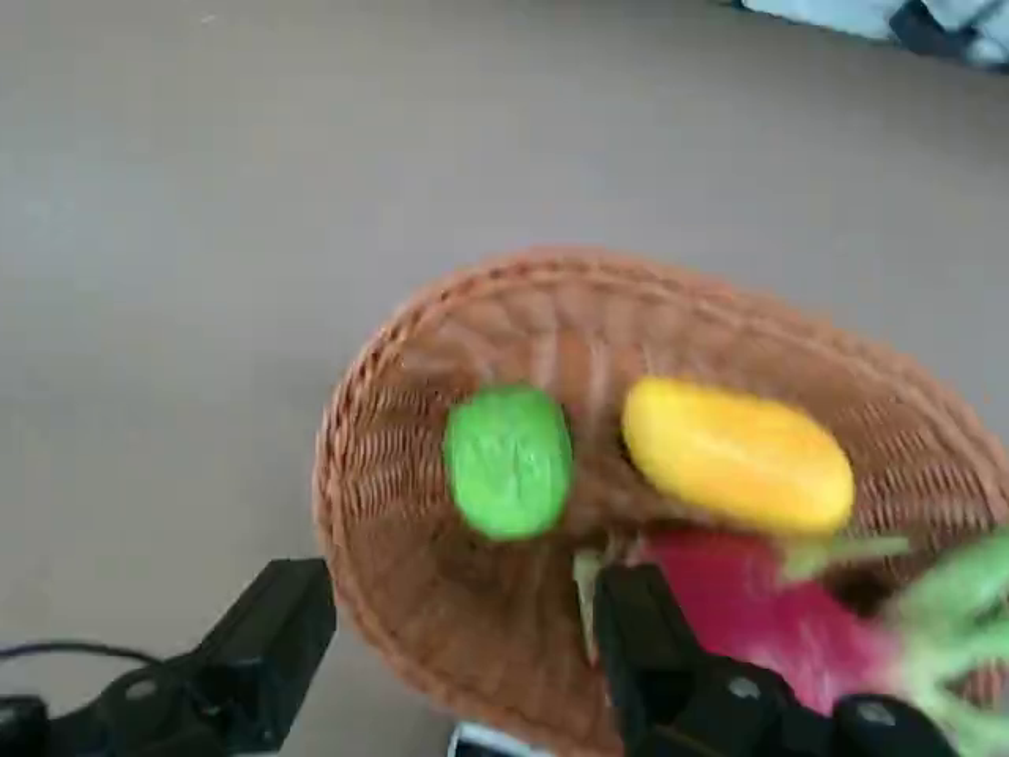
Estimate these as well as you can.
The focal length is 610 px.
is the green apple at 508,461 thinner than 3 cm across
No
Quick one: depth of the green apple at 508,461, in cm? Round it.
28 cm
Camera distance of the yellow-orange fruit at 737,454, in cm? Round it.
29 cm
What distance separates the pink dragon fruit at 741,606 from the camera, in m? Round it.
0.25 m
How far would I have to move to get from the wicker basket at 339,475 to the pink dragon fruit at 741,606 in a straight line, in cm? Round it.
19 cm
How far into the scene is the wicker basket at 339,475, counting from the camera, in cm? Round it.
30 cm
